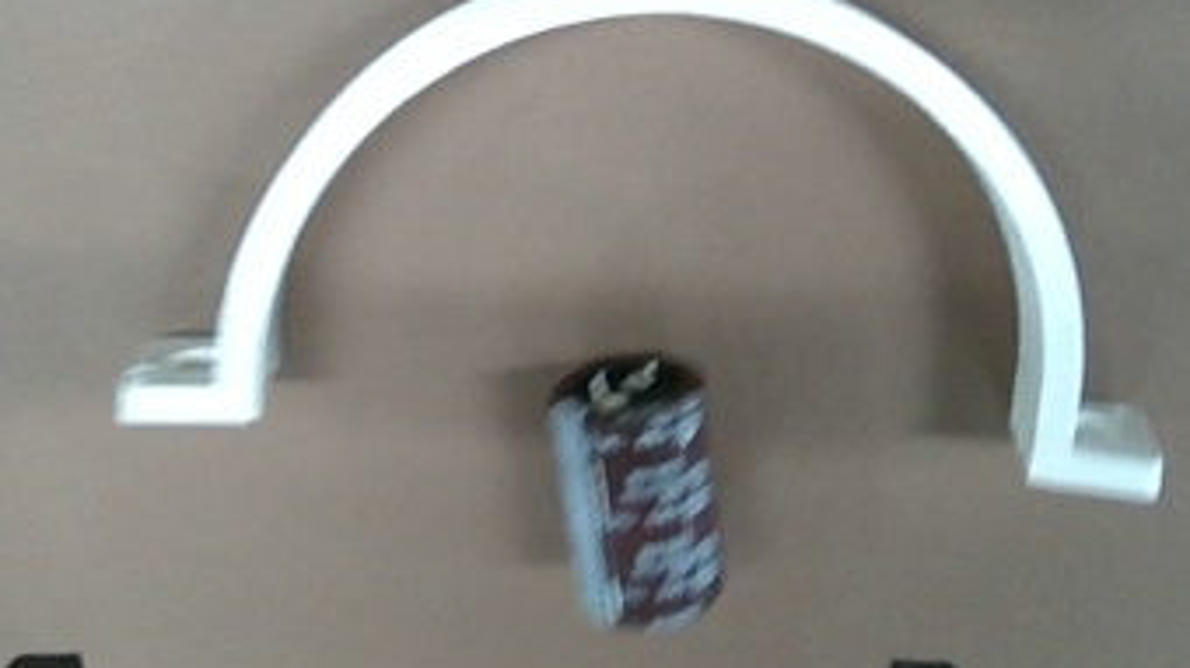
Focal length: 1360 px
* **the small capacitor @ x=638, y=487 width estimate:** 1.2 inches
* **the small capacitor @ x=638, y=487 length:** 2.1 inches
